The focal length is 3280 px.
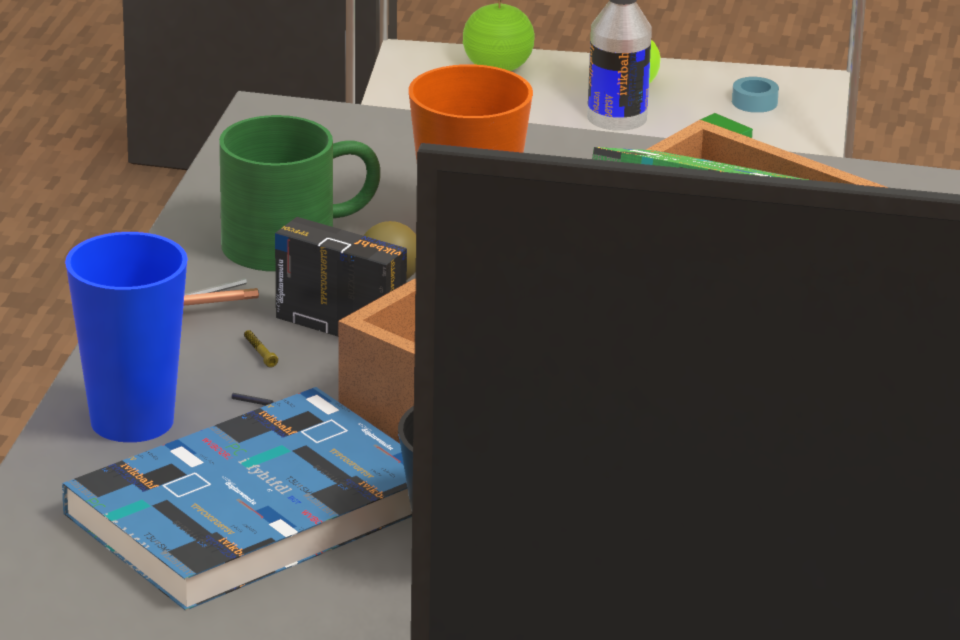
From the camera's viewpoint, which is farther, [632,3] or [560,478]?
[632,3]

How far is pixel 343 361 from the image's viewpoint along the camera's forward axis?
203.6 cm

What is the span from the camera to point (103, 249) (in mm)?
2032

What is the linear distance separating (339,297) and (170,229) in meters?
0.194

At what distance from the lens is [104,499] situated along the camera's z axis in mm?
1939

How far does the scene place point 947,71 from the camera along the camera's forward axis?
169.11 inches

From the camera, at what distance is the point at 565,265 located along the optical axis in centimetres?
143.9

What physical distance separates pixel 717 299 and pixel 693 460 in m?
0.084

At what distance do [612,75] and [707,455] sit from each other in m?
1.919

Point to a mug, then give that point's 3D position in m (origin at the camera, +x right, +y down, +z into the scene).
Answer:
(281, 182), at (-0.133, -0.092, 2.202)

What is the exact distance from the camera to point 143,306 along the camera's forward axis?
198.2 centimetres

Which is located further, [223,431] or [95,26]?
[95,26]

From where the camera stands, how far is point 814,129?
3.409 meters

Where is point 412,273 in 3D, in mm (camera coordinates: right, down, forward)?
(-45, -31, 2211)

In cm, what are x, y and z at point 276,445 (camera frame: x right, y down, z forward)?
(-12.4, 7.6, 199.6)

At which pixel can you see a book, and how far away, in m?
[244, 497], 1.944 m

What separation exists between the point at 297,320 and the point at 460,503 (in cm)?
67.5

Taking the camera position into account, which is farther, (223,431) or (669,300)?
(223,431)

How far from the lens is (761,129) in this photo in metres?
3.407
